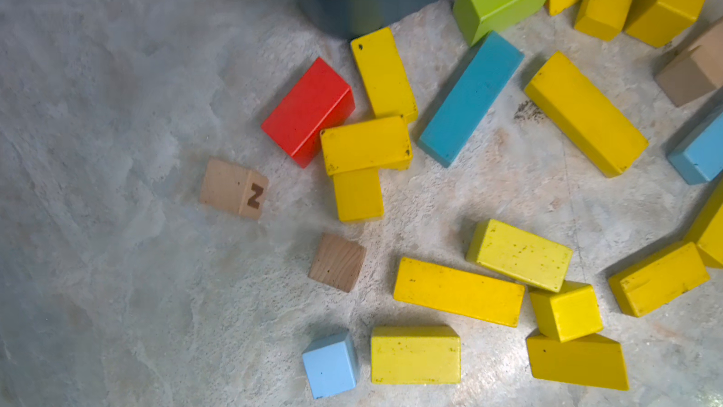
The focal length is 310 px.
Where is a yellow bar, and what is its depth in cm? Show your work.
Location: (433, 286)
Edges: (397, 278), (520, 306)
Apparent span = √((520 − 397)² + (306 − 278)²) = 126 px
Physical span ≈ 8.8 cm
Distance from the camera = focal length × physical span ÷ apparent span = 310 × 8.8 ÷ 126 = 21.7 cm
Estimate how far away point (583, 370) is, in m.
0.20
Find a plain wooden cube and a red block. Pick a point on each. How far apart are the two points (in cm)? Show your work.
Plain wooden cube: pixel (339, 260), depth ≈ 19.8 cm
Red block: pixel (317, 104), depth ≈ 19.8 cm
Offset in the image plane ≈ 9.5 cm
Depth offset = 19.8 − 19.8 = 0.0 cm
Straight-line distance = √(offset in the image plane² + depth offset²) = √(9.5² + 0.0²) = 9.5 cm
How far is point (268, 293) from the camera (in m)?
0.23
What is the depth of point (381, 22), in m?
0.21
